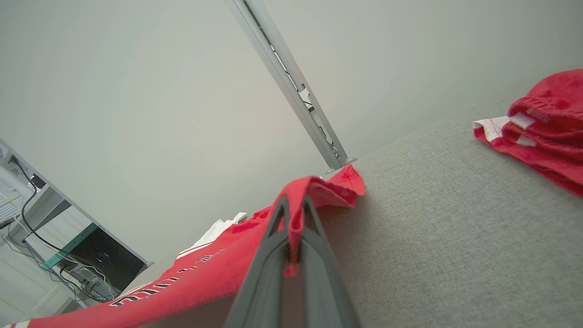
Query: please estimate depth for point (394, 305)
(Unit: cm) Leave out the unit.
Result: 16.8
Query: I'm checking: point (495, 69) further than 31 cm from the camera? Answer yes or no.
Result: Yes
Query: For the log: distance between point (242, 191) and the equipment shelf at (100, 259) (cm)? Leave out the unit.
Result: 124.5
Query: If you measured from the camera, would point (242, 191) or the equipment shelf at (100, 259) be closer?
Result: point (242, 191)
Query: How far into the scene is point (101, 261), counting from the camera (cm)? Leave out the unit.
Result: 137.2
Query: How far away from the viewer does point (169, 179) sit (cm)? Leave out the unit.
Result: 81.6
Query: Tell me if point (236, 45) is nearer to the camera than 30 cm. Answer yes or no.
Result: No
